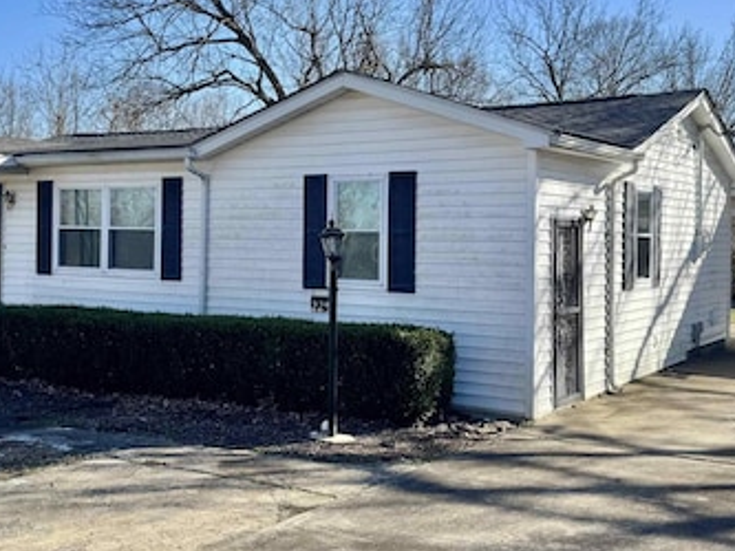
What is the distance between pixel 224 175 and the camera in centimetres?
1179

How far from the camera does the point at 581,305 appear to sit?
35.3 feet

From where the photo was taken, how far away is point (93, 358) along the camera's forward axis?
11056 millimetres

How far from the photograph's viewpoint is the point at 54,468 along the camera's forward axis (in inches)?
298

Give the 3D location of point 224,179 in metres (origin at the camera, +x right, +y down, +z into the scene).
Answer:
(-1.76, -1.17, 11.79)

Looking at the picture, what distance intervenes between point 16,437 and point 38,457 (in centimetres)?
94

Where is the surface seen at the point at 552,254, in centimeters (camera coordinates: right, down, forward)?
(190, -21, 1001)

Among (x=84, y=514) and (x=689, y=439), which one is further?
(x=689, y=439)

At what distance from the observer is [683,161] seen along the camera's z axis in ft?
46.8

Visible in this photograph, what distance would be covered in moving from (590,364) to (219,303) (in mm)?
4509

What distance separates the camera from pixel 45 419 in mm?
9613

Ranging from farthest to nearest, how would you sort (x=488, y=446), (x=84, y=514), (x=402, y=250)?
(x=402, y=250) → (x=488, y=446) → (x=84, y=514)

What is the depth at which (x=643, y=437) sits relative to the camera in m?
9.11

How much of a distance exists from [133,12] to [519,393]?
2027cm

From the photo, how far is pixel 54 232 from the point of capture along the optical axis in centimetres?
1340

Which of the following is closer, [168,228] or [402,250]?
[402,250]

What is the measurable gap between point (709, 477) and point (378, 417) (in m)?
3.18

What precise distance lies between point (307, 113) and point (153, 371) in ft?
11.2

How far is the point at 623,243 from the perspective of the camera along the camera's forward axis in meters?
12.1

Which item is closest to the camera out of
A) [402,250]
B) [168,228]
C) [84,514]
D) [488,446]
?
[84,514]

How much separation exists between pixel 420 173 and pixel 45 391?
5.11 meters

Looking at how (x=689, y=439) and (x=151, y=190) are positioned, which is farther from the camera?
(x=151, y=190)

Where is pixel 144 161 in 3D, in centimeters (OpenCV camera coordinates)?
(-289, -147, 1243)
